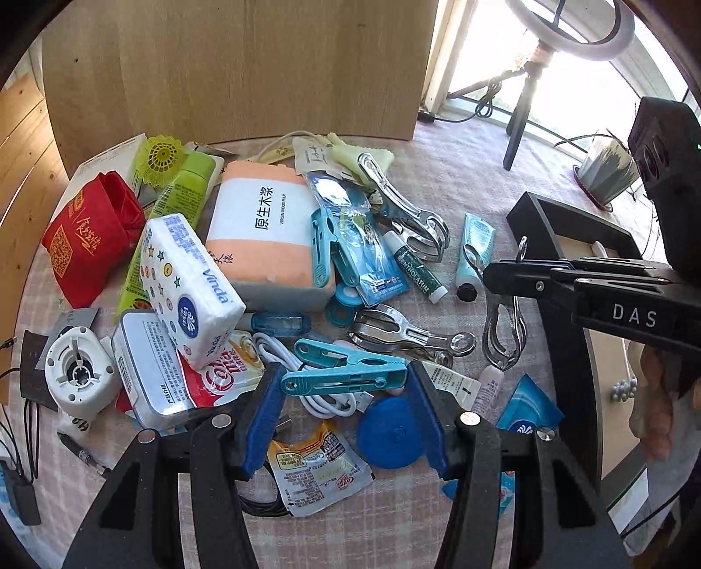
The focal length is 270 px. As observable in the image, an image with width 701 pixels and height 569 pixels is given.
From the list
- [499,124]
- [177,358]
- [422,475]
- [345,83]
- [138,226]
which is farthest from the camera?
[499,124]

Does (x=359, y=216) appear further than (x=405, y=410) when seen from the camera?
Yes

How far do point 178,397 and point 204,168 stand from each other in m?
0.166

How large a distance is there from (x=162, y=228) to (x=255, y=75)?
9.16 inches

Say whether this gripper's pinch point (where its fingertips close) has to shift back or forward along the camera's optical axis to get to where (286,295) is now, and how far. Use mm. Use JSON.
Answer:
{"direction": "forward", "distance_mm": 29}

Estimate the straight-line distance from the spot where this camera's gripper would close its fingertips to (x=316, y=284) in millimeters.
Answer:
51

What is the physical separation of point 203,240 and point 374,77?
0.256 meters

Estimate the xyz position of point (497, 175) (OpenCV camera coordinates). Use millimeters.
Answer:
(209, -168, 301)

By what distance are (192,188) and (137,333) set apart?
11.7 centimetres

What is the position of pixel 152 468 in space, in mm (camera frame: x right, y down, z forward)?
(-51, 45, 46)

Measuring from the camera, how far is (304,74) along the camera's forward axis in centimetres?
22.0

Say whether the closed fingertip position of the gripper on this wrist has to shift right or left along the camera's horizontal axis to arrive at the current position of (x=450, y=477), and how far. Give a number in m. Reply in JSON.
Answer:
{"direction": "right", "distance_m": 0.030}

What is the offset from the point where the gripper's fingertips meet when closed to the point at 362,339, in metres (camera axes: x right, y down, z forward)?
(0.011, -0.007, 0.047)

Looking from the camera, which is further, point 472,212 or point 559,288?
point 472,212

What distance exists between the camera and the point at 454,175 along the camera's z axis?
28.5 cm

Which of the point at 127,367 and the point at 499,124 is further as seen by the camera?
the point at 499,124

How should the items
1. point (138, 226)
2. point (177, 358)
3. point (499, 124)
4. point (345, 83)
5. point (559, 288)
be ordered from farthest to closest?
point (499, 124)
point (345, 83)
point (138, 226)
point (177, 358)
point (559, 288)

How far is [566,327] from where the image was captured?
0.595 feet

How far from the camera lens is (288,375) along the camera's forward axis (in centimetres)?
10.4

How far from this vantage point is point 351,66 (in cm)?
21.7

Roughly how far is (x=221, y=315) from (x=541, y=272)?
0.156 metres

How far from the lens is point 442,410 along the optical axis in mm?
79

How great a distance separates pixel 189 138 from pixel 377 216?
266 mm

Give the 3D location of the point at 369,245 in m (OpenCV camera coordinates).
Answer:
(0.017, -0.037, 0.191)

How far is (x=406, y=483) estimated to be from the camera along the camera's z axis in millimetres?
150

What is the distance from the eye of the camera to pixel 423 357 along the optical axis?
0.180 meters

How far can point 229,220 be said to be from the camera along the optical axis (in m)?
0.153
